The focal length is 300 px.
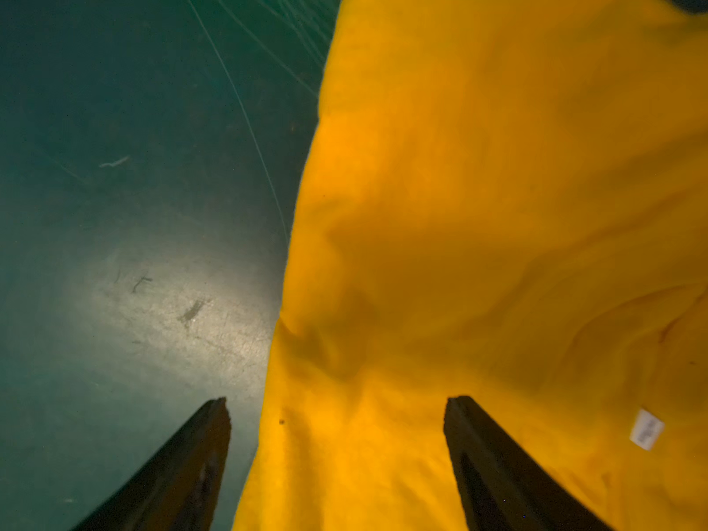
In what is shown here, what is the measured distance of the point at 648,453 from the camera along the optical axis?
0.148 meters

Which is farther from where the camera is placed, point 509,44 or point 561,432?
point 561,432

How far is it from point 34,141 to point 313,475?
7.51 inches

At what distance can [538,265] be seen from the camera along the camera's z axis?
0.433ft

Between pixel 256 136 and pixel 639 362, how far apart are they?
19.5cm

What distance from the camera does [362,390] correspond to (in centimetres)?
13.6

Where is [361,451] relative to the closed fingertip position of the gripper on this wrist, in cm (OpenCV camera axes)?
(0.6, 2.9, 4.1)

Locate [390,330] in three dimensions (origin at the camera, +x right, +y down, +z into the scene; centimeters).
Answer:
(1.6, 2.7, 13.5)

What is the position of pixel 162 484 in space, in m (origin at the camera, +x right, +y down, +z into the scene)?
(-0.041, 0.043, 0.061)

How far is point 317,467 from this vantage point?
13.6cm

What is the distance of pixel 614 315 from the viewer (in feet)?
0.461

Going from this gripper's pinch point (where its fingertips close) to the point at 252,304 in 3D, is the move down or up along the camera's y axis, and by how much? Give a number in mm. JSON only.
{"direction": "up", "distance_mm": 31}

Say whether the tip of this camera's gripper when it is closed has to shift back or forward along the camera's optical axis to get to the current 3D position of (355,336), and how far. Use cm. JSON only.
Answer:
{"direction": "forward", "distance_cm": 3.7}

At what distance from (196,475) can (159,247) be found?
0.317 feet

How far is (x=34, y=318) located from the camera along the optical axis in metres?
0.131

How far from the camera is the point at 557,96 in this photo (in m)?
0.125

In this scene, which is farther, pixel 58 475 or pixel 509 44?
pixel 58 475

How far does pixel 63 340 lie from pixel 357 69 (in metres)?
0.178

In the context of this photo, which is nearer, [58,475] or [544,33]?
[544,33]

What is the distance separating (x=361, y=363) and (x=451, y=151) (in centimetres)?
9.2

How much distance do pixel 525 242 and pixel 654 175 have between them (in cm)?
5.8

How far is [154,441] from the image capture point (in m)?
0.143

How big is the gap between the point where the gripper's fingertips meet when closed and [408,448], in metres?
0.058

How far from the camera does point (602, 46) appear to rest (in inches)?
4.87

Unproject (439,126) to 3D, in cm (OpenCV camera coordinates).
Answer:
(3.3, -5.2, 12.0)
